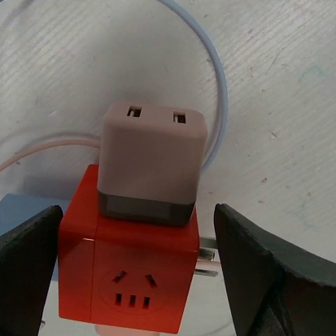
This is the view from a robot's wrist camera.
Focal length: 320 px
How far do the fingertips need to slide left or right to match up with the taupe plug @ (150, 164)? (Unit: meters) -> Right by 0.006 m
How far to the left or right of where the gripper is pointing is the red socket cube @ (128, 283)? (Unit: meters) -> Left by 0.004 m
